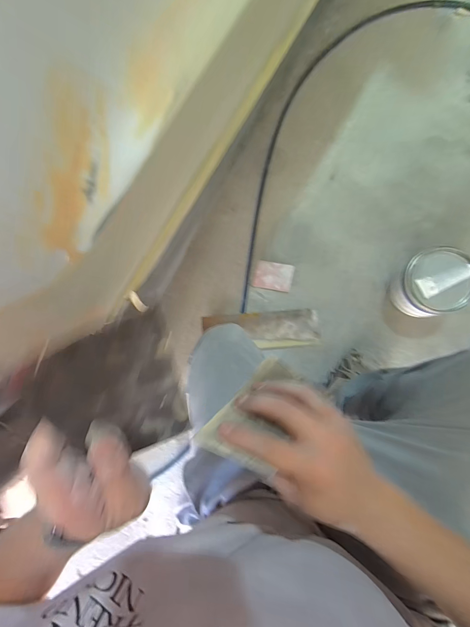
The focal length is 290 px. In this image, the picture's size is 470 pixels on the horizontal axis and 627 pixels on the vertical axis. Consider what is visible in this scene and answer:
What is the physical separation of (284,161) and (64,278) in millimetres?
816

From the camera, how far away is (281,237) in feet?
2.735

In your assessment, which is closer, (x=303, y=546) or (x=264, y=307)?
(x=303, y=546)

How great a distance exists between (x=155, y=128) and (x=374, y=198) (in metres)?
0.764

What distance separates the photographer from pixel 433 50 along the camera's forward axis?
0.840 meters

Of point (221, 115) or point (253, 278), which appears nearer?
point (221, 115)

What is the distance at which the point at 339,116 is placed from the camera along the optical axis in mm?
867

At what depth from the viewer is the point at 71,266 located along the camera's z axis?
19.9 centimetres

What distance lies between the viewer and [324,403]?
258mm

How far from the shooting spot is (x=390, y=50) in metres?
0.859

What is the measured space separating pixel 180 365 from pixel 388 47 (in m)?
1.023

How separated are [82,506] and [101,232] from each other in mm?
184

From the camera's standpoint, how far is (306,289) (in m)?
0.826

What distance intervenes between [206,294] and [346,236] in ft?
1.334

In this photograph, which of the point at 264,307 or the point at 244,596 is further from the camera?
the point at 264,307

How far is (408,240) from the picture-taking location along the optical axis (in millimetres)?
799

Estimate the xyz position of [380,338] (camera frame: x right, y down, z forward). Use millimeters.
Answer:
(362, 68, 767)

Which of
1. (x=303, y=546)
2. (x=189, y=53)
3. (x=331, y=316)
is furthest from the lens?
(x=331, y=316)

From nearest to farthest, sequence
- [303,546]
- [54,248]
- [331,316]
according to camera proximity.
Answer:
[54,248], [303,546], [331,316]

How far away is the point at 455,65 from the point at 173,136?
966 mm

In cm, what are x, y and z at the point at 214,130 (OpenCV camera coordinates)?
(-2.2, -18.2, 30.4)

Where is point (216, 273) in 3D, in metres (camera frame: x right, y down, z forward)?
(-0.056, -0.110, 0.831)

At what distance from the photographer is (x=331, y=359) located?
78.2 centimetres
